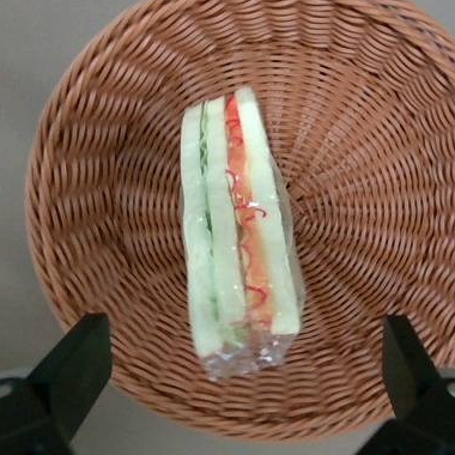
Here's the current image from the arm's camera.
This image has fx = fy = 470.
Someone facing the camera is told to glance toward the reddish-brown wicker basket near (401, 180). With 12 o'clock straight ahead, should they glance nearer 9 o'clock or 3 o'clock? 9 o'clock
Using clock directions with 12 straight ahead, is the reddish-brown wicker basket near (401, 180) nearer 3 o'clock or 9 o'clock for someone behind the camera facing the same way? 3 o'clock
